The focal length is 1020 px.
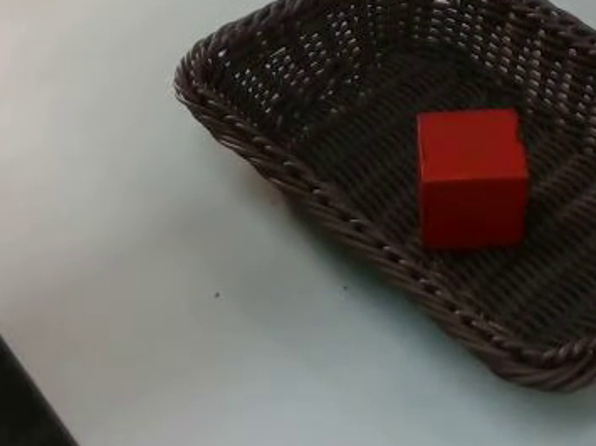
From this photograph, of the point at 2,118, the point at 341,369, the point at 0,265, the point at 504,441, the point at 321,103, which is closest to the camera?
the point at 504,441

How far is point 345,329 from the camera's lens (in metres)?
0.494

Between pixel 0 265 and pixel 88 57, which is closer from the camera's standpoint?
pixel 0 265

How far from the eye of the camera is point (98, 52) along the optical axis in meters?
0.673

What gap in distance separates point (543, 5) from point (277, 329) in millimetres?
230

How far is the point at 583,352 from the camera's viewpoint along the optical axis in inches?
15.52

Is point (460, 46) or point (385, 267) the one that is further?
point (460, 46)

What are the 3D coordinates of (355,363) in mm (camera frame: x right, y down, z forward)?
(27, 66, 479)

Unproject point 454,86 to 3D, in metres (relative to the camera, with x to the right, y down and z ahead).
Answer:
(0.091, -0.080, 0.596)

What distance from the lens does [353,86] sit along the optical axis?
60.4 cm

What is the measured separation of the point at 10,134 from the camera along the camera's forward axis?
62.3cm

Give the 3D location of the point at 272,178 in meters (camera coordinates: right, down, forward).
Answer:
(-0.012, -0.021, 0.492)

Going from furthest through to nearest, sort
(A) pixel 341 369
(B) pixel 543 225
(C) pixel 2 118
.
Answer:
(C) pixel 2 118 > (B) pixel 543 225 > (A) pixel 341 369

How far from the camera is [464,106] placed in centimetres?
58.1

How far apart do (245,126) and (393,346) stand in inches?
5.15

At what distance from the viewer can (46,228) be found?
1.853 ft

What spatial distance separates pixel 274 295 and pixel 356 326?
1.84 inches

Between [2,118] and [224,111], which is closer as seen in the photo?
[224,111]

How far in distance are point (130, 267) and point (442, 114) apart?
7.05 inches

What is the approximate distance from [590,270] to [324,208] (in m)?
0.133

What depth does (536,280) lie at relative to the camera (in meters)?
0.486

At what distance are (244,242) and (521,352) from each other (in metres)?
0.192

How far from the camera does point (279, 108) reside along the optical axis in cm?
58.6
